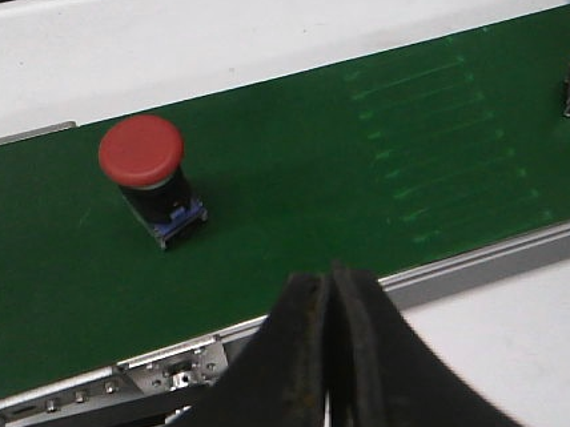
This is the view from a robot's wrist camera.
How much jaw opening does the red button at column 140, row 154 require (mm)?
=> The red button at column 140, row 154 is approximately 37 mm in width.
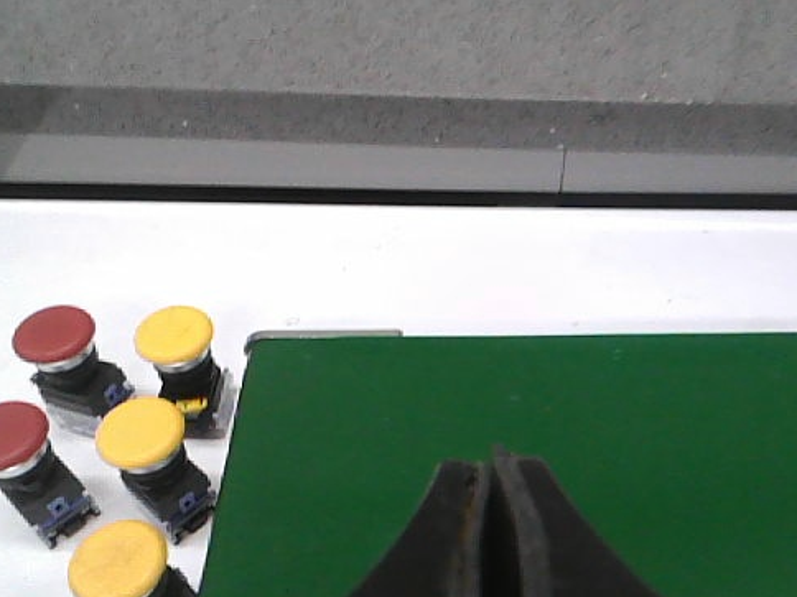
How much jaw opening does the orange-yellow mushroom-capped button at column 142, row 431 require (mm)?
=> The orange-yellow mushroom-capped button at column 142, row 431 is approximately 37 mm in width.
